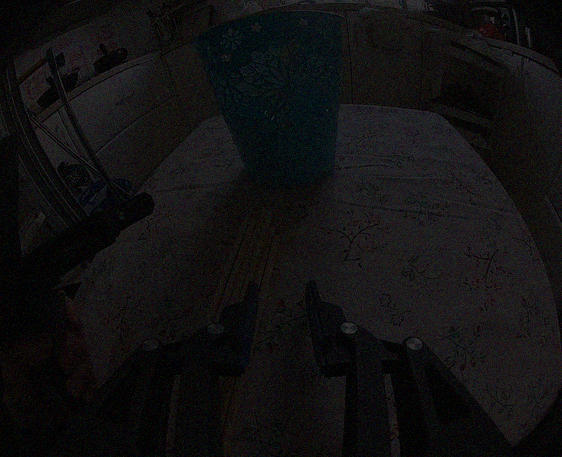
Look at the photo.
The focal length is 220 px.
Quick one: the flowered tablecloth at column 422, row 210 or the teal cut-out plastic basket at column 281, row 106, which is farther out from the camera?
the flowered tablecloth
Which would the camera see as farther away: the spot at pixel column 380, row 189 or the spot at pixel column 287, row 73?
the spot at pixel column 380, row 189
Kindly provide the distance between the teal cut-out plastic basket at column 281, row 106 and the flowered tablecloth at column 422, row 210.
14.6 cm
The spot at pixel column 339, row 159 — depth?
22.8 cm
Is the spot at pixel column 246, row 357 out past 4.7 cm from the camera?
yes
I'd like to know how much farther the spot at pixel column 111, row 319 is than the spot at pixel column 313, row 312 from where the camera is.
3.8 cm
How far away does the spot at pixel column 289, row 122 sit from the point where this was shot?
15.0 cm
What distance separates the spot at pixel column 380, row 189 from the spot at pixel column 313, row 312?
14.6 cm
